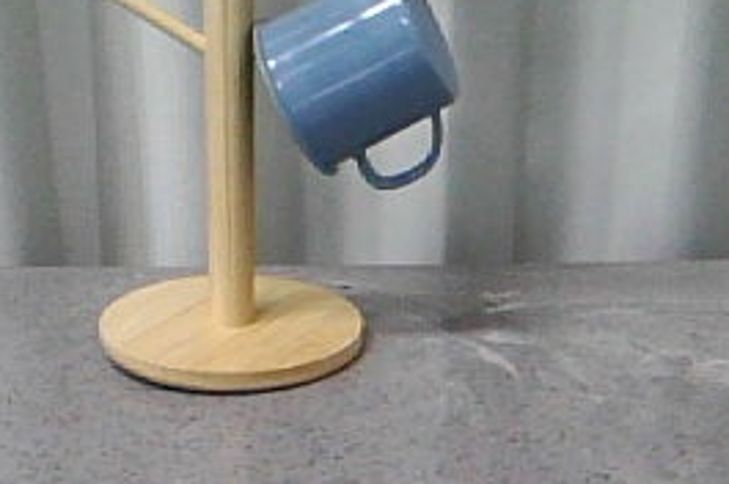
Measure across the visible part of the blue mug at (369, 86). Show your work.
Actual size ≈ 7.2 cm
Opposite edges: (290, 125), (446, 49)
Size in pixels = √((446 - 290)² + (125 - 49)²) = 174 px
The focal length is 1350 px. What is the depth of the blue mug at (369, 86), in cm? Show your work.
Depth = focal length × actual size / size in pixels = 1350 × 7.2 / 174 = 55.9 cm
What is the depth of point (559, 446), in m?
0.541
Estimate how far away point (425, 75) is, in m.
0.555
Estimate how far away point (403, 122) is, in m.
0.571
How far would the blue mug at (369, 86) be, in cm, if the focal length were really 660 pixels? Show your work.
Depth = focal length × actual size / size in pixels = 660 × 7.2 / 174 = 27.3 cm
